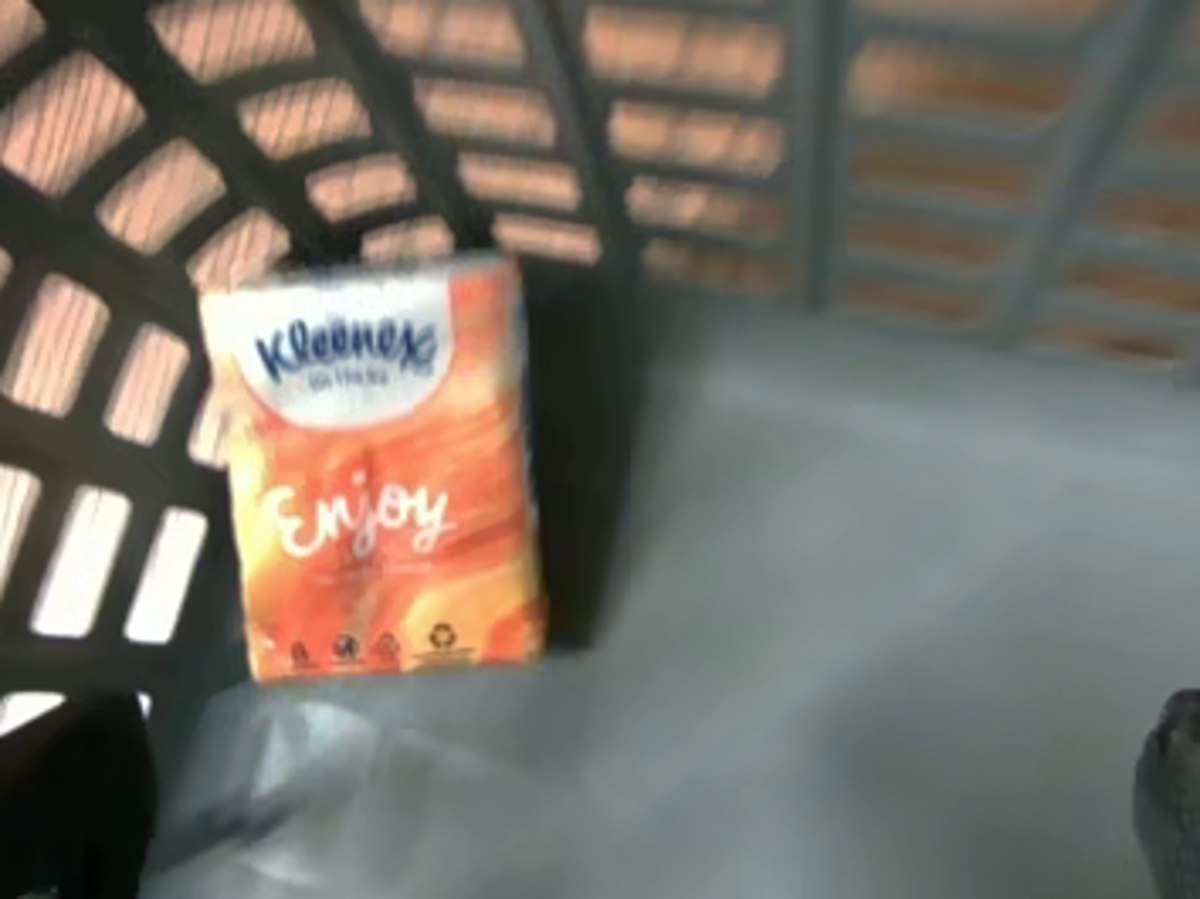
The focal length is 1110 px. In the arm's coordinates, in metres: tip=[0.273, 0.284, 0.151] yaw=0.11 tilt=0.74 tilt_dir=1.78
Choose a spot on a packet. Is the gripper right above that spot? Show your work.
Packet: pixel (364, 357)
Going straight down, the gripper lands at: (693, 716)
Offset right in the picture ≈ -0.055 m
Offset up in the picture ≈ 0.061 m
Picture right, in the arm's axes = (cos(yaw), sin(yaw)) = (cos(0.11), sin(0.11)) = (0.994, 0.110)
Picture up, in the arm's axes = (-sin(yaw), cos(yaw)) = (-0.110, 0.994)
Move = offset right * picture right + offset up * picture up = -0.055 * (0.994, 0.110) + 0.061 * (-0.110, 0.994) = (-0.061, 0.055) m
New position = tip + move = (0.273, 0.284) + (-0.061, 0.055) = (0.212, 0.339) m
Distance to move = sqrt((-0.061)^2 + 0.055^2) = 0.082 m
Lined up (within 0.02 m)? 0.082 >= 0.02, so no
